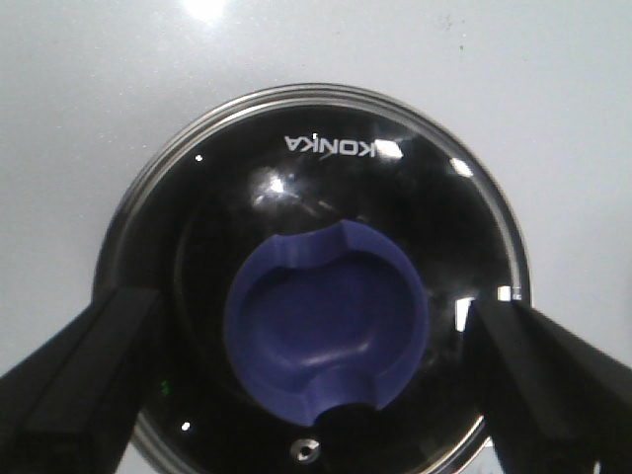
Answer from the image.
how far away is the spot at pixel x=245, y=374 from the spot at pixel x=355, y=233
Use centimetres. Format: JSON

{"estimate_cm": 5.0}

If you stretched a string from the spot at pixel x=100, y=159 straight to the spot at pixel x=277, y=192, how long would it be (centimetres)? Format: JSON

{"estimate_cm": 14.2}

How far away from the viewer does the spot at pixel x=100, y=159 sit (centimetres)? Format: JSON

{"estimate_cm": 26.9}

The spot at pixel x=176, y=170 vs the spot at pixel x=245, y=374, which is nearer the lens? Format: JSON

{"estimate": "spot at pixel x=245, y=374"}

